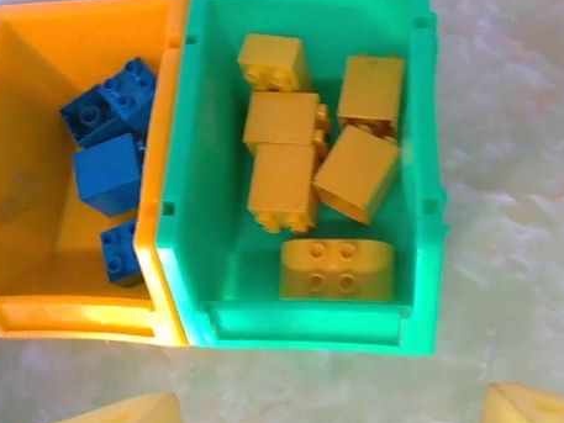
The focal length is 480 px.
If pixels are streamed from the bottom row upward, does the blue brick located at x=127, y=91 arrive after the blue lego located at x=122, y=265?
=> Yes
Is a right pan the correct fix for the blue lego located at x=122, y=265 being off-centre?
=> No
After applying np.flipud to the image, which would appear higher, the blue brick located at x=127, y=91 or the blue lego located at x=122, y=265?
=> The blue lego
